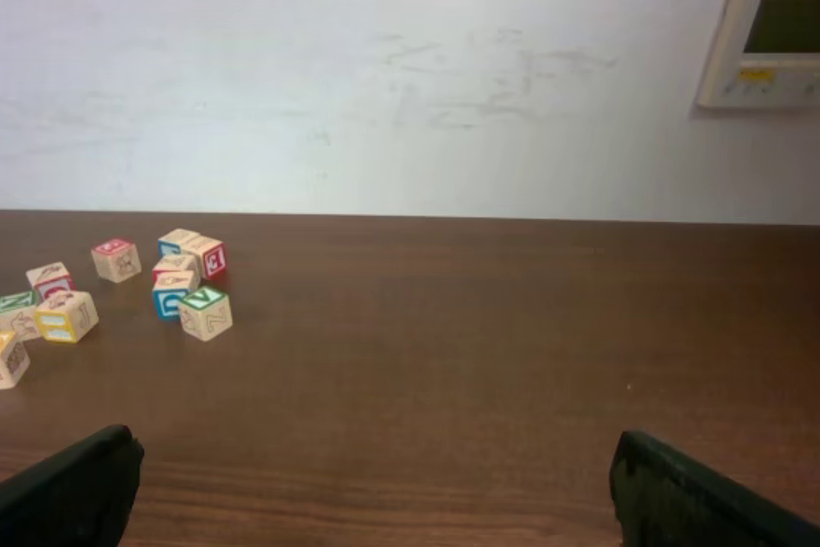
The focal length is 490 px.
(1) Would you need to slide right to line up with the teal-blue-faced cube located at [170, 298]? Yes or no?
Solution: No.
(2) Is the gripper going to be short of the teal-blue-faced cube located at [170, 298] even after moving 23 inches in the direction it points? Yes or no?
Solution: No.
